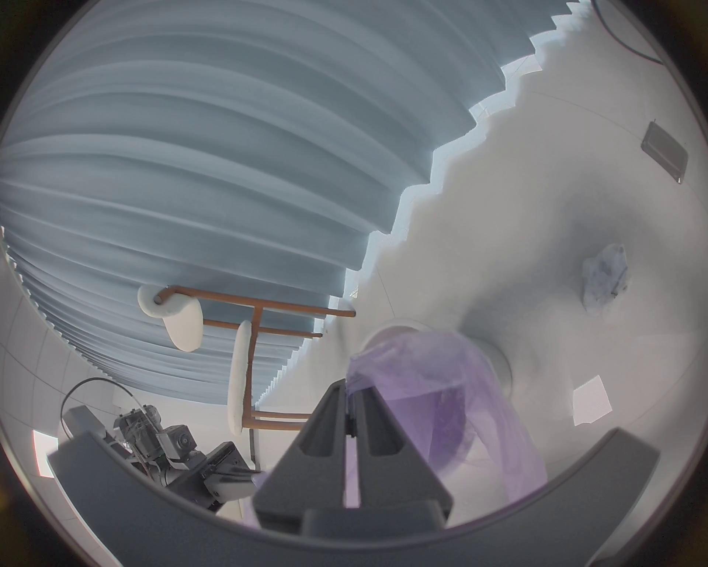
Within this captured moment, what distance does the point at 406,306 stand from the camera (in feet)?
1.833

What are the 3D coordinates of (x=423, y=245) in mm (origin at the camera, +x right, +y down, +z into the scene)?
(208, -116, 549)

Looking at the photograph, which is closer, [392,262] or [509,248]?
[509,248]

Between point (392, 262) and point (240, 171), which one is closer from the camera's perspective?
point (240, 171)

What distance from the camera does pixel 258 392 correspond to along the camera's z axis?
2.031m

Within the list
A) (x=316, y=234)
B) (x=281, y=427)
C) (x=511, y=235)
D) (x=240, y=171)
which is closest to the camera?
(x=511, y=235)

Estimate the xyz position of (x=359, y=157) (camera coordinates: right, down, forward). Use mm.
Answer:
(18, -372, 501)

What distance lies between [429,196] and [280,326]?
916 mm

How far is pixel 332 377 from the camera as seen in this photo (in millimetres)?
852

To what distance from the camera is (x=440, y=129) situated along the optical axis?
1.422 ft

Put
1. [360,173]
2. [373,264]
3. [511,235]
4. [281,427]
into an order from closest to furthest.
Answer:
[511,235]
[281,427]
[360,173]
[373,264]

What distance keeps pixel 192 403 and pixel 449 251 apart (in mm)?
3966

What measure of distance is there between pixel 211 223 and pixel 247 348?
1.277 feet

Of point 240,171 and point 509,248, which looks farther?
point 240,171

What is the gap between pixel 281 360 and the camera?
4.598 ft

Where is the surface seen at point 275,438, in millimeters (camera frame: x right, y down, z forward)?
(-744, 1471, 1440)

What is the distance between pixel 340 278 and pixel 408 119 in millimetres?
646

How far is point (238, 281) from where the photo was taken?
0.740m

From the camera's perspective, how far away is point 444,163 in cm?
52.1

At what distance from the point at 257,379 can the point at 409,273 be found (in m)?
1.878

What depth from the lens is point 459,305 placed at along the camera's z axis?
16.31 inches

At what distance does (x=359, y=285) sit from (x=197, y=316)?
27.21 inches

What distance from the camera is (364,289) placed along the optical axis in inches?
30.41
